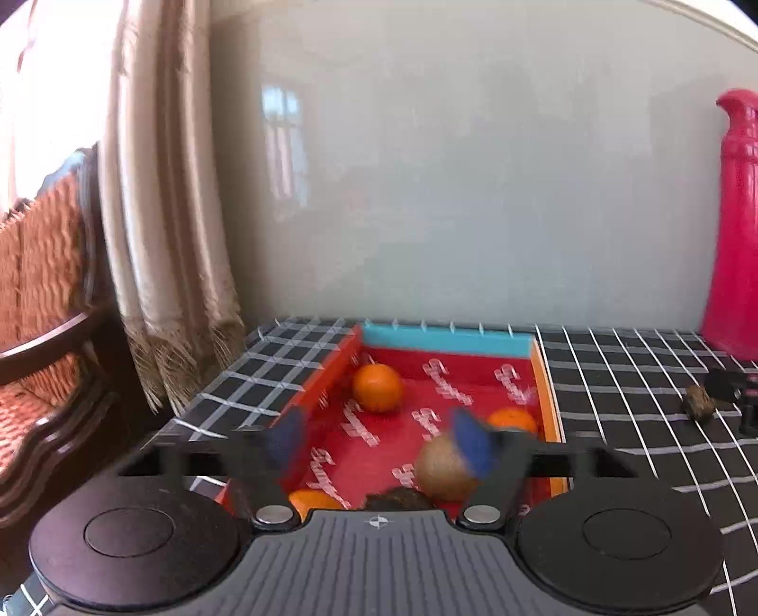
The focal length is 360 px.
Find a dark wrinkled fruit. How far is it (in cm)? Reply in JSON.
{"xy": [398, 500], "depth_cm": 17.9}
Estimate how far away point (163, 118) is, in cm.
41.0
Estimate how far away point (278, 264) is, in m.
0.577
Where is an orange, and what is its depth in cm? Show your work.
Pixel: (378, 387)
Edge pixels: (351, 385), (405, 391)
Span in pixels = sqrt((405 - 351)^2 + (391 - 385)^2) = 54 px
Physical span: about 4.8 cm
Depth = focal length * physical span / span in pixels = 360 * 4.8 / 54 = 32.0 cm
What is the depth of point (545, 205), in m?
0.434
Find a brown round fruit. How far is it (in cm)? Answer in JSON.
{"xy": [443, 469], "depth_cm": 20.0}
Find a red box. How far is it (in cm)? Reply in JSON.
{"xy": [473, 375], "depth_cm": 33.5}
